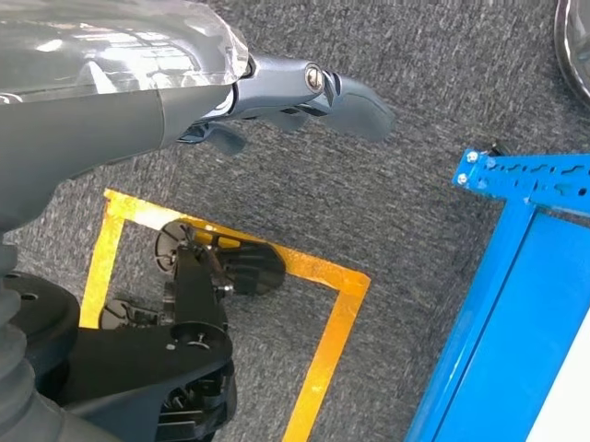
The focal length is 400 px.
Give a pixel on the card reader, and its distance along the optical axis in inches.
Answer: no card reader in view
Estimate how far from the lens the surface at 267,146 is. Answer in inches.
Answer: 19.7 inches
